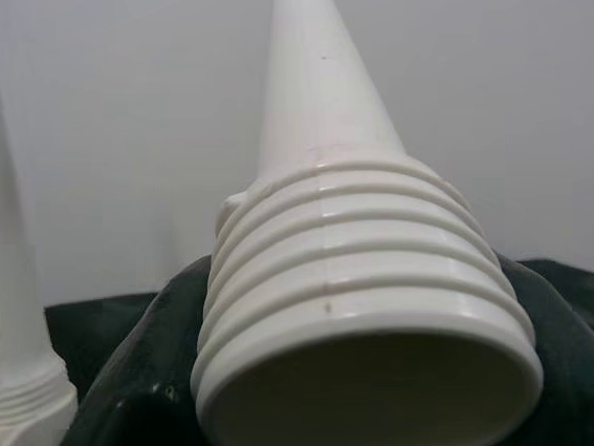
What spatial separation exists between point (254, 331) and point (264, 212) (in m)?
0.02

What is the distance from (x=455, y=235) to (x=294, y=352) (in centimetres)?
2.8

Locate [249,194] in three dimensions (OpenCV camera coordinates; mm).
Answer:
(-7, -4, 65)

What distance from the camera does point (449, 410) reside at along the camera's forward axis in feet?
0.21

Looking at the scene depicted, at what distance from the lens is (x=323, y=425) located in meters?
0.07

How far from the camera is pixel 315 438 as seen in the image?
6.4cm

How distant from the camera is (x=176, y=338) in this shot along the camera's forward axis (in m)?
0.06

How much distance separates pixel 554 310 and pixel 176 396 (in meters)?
0.06

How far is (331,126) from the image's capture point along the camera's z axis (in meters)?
0.08

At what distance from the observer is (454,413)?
2.47 inches

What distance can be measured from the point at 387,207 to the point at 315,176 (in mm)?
11

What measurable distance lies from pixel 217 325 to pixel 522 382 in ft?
0.14

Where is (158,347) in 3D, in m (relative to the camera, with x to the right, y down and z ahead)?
(-0.020, 0.018, 0.061)

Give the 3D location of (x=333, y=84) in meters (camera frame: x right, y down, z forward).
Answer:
(0.008, -0.029, 0.089)

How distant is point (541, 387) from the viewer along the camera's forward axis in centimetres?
5.6

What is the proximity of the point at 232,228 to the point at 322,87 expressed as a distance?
0.129ft

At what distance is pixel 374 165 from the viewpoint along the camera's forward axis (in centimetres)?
6.2

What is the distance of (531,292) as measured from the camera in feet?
0.22
